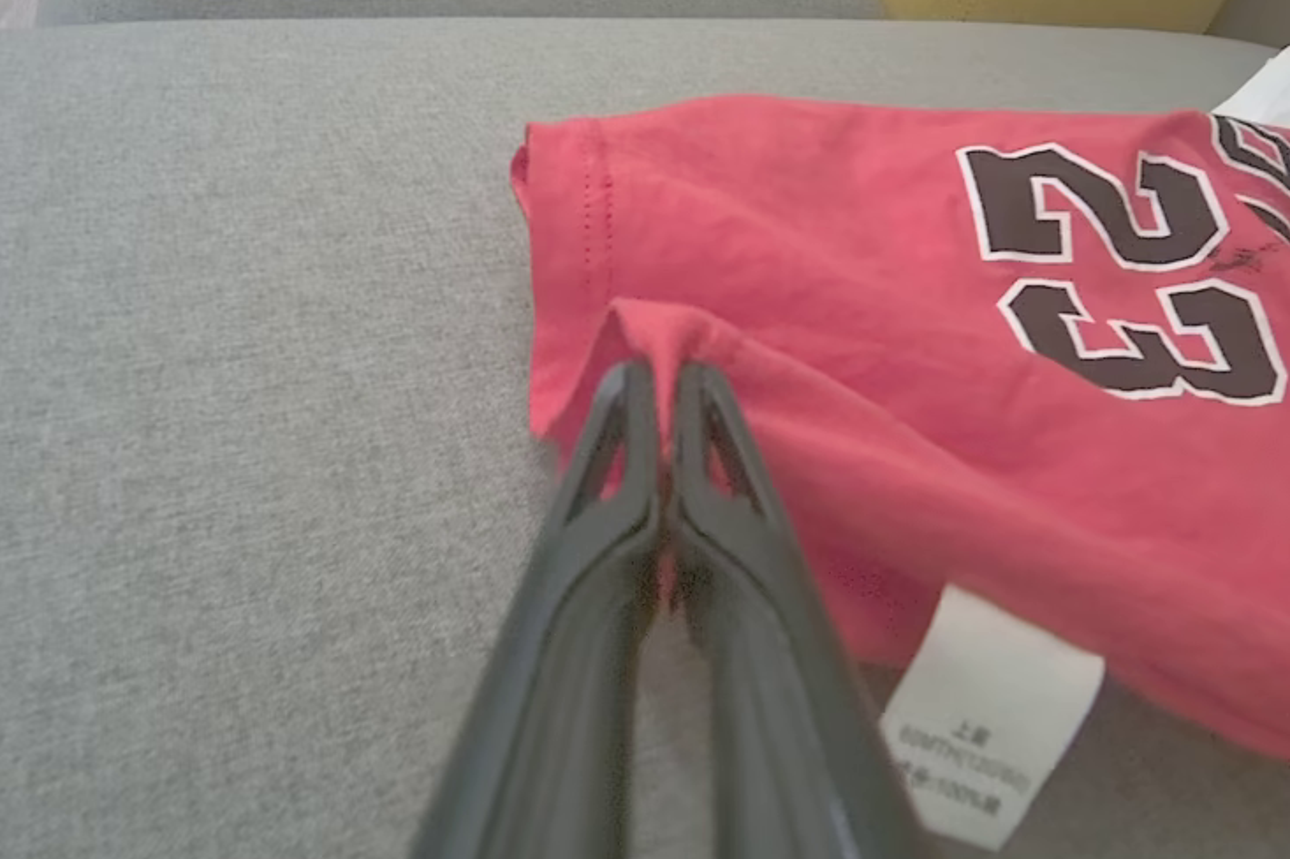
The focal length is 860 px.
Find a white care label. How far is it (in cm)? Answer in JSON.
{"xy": [1000, 687], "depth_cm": 11.4}
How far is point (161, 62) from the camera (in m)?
0.29
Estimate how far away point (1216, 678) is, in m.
0.12
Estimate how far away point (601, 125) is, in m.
0.20
